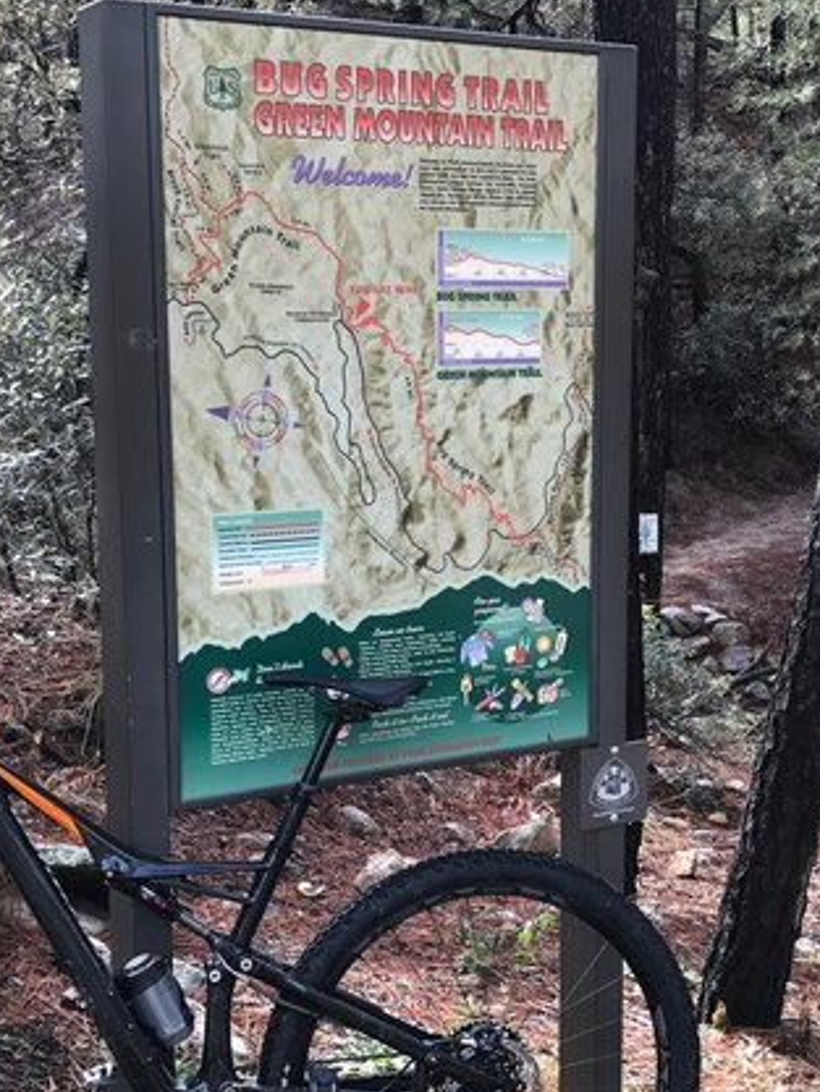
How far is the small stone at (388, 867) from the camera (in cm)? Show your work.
Endpoints: (355, 889), (413, 858)
Real size ≈ 25.6 cm
Size in pixels = √((413 - 355)² + (889 - 858)²) = 66 px
Focal length ≈ 1570 px
Depth = focal length · real size / size in pixels = 1570 · 25.6 / 66 = 609.0 cm
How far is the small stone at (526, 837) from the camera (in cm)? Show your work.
Endpoints: (493, 841), (560, 846)
Real size ≈ 28.8 cm
Size in pixels = √((560 - 493)² + (846 - 841)²) = 67 px
Depth = focal length · real size / size in pixels = 1570 · 28.8 / 67 = 674.9 cm
